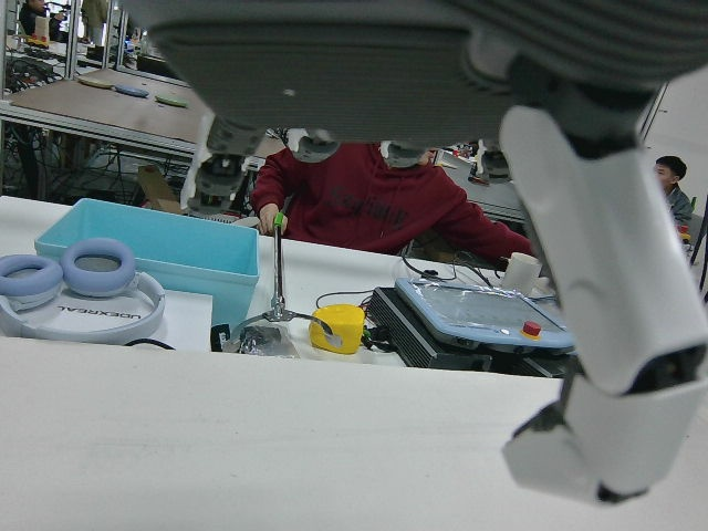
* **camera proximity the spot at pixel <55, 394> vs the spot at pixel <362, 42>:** the spot at pixel <362, 42>
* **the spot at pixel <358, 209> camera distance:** 1.484 meters
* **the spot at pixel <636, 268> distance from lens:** 0.137 meters
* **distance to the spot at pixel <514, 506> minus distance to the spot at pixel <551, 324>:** -0.434 meters
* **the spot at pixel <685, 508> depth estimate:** 0.562 meters
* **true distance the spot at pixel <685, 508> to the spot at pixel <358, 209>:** 1.076 meters
